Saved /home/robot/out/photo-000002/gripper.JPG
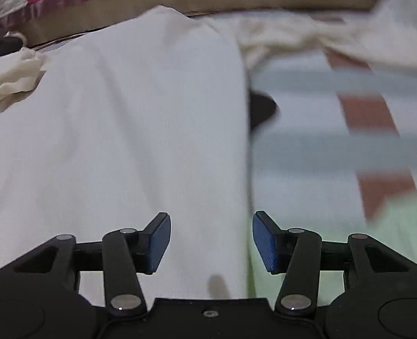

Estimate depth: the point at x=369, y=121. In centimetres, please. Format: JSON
{"estimate_cm": 31.6}
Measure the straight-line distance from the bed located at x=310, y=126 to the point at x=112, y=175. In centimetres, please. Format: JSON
{"estimate_cm": 23.9}
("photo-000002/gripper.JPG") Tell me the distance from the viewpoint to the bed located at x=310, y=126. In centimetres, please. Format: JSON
{"estimate_cm": 32.8}
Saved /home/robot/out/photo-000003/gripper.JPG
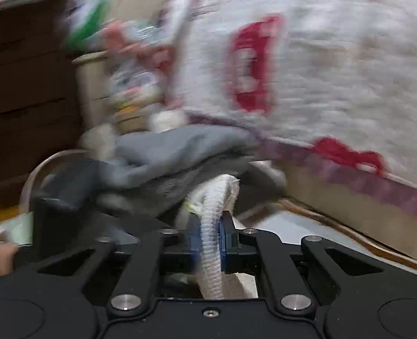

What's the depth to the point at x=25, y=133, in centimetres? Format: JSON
{"estimate_cm": 73.5}
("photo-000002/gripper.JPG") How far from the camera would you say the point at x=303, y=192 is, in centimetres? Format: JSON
{"estimate_cm": 28.0}
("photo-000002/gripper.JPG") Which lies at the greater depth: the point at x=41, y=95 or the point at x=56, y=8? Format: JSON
{"estimate": "point at x=56, y=8"}
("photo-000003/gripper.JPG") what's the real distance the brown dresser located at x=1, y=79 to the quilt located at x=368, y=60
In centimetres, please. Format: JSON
{"estimate_cm": 87.0}
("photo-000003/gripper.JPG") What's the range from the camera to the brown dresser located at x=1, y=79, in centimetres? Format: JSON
{"estimate_cm": 62.1}
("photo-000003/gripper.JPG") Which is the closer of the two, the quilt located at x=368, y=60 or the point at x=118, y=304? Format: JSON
{"estimate": "point at x=118, y=304"}
